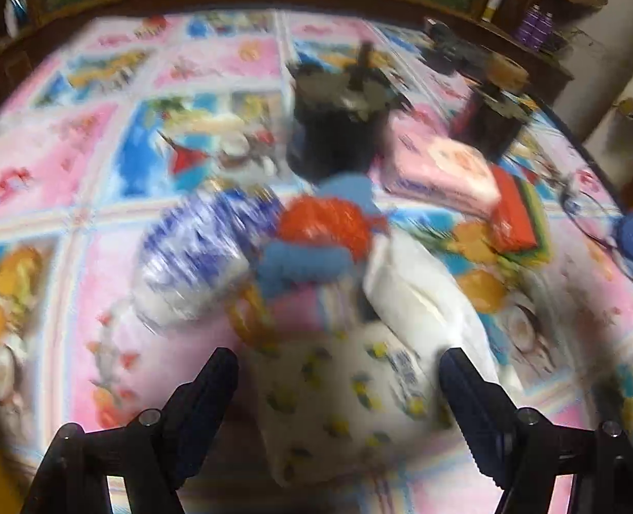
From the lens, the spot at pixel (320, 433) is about 10 centimetres away.
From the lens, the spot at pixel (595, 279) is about 20 centimetres away.
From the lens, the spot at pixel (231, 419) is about 12 centimetres away.
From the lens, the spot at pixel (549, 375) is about 14 centimetres away.
